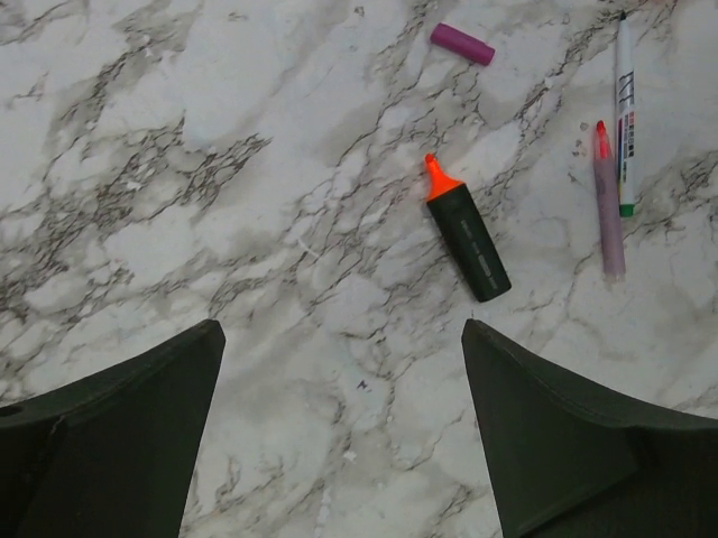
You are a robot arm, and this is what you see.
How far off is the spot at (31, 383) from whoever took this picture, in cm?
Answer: Its depth is about 27.7 cm.
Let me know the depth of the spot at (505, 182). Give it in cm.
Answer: 28.8 cm or so.
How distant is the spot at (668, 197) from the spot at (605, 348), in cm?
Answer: It's about 11.0 cm.
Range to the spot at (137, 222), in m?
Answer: Depth: 0.280 m.
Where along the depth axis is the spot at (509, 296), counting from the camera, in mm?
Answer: Looks like 288 mm.
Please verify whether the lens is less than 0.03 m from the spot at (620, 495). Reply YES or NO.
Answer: NO
